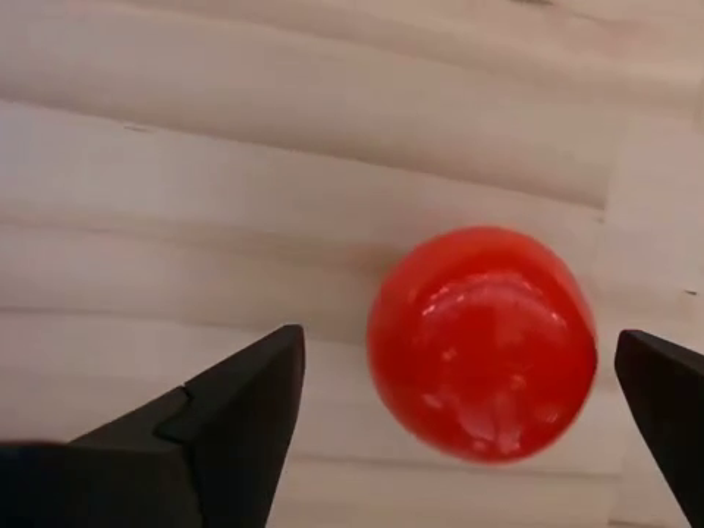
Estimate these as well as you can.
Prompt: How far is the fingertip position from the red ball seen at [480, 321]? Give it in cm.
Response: 1.3 cm

